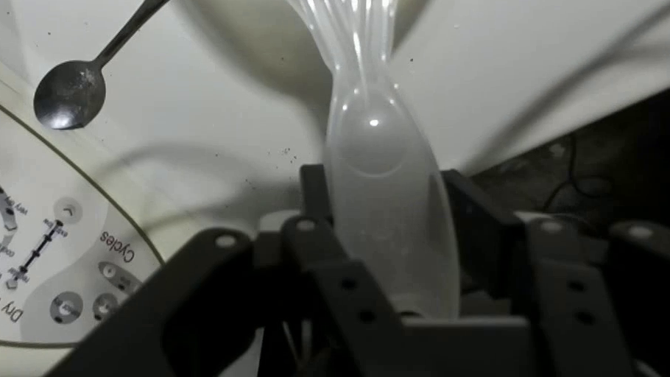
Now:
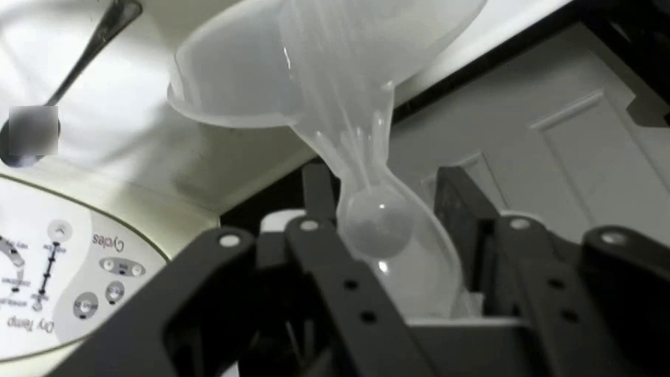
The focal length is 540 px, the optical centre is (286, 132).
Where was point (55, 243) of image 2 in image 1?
[58, 222]
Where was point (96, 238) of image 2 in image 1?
[105, 237]
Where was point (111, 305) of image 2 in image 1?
[96, 319]
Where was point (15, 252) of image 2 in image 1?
[11, 213]
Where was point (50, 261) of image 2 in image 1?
[45, 239]
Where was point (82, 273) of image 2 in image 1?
[75, 268]
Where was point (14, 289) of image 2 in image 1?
out of view
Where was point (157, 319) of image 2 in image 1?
on the gripper
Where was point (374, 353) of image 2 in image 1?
on the gripper
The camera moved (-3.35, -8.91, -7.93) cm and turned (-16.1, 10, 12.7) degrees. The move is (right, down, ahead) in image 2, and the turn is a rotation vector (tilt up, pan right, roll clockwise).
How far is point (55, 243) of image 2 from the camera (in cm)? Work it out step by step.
Same point in image 1: (58, 222)
Lens distortion: small
Without the rotation = (58, 222) rotated by (16.1, -10, -12.7) degrees = (-45, 134)
Disparity in y = 134 − 243 = -109 px
Pixels from centre = 134 − 132 = 2 px
Depth = (focal length × move down − pixels from centre × move ahead) / disparity = (540 × (-8.91) − 2 × (-7.93)) / (-109) = (-4811.4 − (-15.86)) / (-109) = -4795.54 / (-109) = 44.0 cm
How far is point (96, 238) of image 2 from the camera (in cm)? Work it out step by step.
Same point in image 1: (105, 237)
Lens distortion: small
Without the rotation = (105, 237) rotated by (16.1, -10, -12.7) degrees = (12, 137)
Disparity in y = 137 − 238 = -101 px
Pixels from centre = 137 − 132 = 5 px
Depth = (focal length × move down − pixels from centre × move ahead) / disparity = (540 × (-8.91) − 5 × (-7.93)) / (-101) = (-4811.4 − (-39.65)) / (-101) = -4771.75 / (-101) = 47.2 cm
